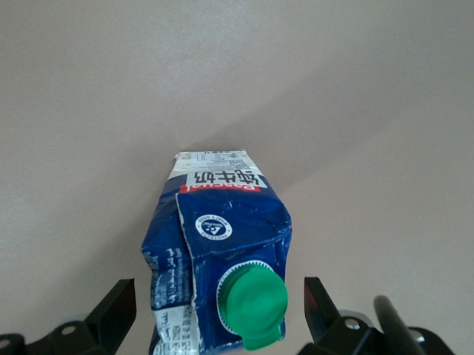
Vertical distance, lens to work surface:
30.9 cm
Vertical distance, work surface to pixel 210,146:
0.0 cm
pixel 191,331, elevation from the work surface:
20.2 cm
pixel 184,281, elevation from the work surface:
19.8 cm
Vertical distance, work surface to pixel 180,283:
19.8 cm
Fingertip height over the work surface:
16.5 cm
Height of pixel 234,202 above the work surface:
16.2 cm
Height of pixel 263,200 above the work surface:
16.0 cm
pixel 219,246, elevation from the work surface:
19.2 cm
